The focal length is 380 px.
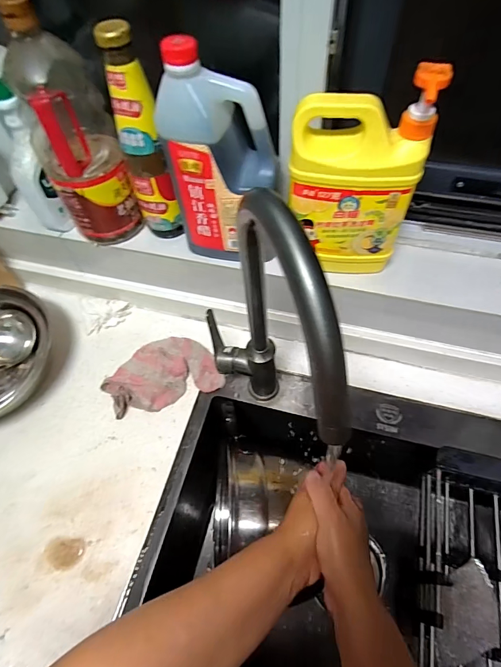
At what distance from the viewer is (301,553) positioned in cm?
34.4

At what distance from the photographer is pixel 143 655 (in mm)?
260

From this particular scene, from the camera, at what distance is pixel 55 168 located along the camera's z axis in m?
0.49

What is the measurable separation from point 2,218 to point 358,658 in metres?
0.75

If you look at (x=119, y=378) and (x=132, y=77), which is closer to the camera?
(x=132, y=77)

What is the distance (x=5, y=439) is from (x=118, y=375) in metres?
0.18

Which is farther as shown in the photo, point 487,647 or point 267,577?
point 487,647

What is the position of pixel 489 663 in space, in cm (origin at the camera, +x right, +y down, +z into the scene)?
(30.0, 41.5, 47.3)

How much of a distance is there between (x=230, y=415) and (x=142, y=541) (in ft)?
0.64

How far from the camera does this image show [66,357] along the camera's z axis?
2.110 feet

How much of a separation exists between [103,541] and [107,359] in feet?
0.89

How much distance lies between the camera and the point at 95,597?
0.46 metres

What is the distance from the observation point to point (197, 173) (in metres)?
0.44

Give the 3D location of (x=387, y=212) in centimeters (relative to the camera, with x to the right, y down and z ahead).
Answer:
(16.2, -14.3, 44.5)

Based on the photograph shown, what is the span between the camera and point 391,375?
59.9cm

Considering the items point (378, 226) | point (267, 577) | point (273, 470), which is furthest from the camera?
point (273, 470)

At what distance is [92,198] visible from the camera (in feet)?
1.67

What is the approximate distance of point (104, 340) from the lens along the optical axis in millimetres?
654

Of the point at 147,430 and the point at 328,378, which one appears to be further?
the point at 147,430

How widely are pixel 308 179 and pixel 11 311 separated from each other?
0.52m

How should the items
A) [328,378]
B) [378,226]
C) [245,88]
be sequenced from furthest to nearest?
[378,226], [245,88], [328,378]

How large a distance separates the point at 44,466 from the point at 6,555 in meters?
0.11

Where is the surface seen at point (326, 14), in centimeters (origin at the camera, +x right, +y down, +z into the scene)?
(7.5, -31.5, 37.1)
